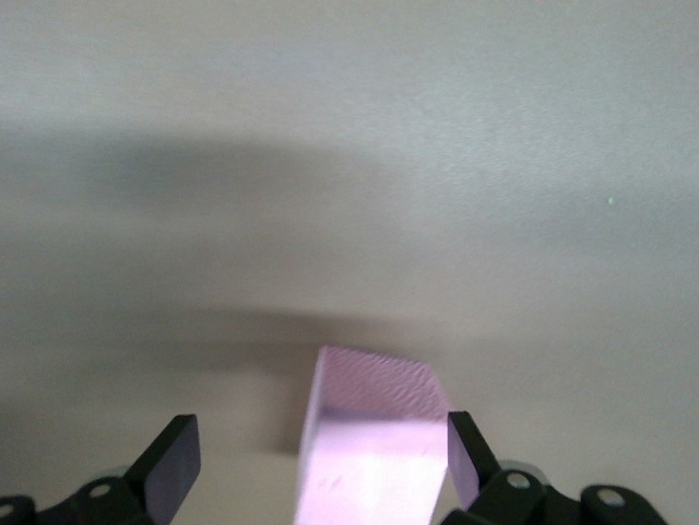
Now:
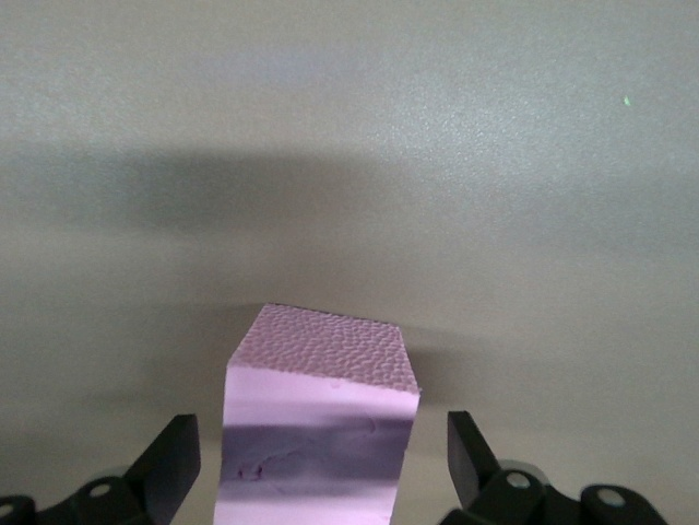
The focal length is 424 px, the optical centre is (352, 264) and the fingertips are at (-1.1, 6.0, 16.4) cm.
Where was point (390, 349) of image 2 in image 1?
[427, 387]
